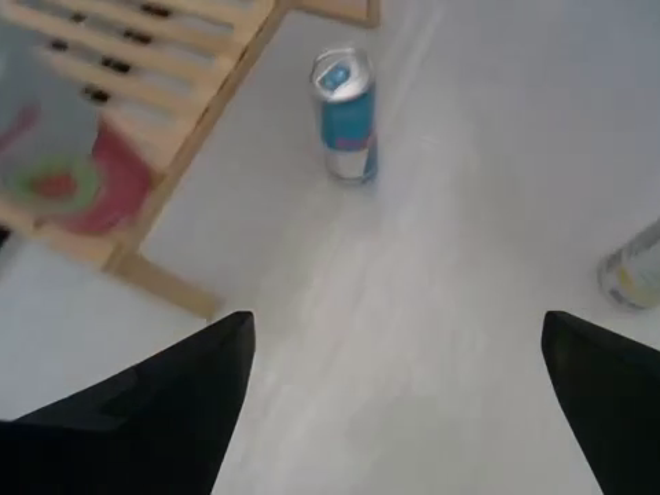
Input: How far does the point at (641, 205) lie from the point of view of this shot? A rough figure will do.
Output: About 41 centimetres
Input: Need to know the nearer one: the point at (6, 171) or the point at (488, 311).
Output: The point at (6, 171)
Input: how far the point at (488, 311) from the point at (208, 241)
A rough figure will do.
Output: About 28 centimetres
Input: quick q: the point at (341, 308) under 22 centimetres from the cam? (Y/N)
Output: N
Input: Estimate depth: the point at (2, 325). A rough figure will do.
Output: About 45 centimetres
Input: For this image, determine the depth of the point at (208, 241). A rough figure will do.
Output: About 45 centimetres
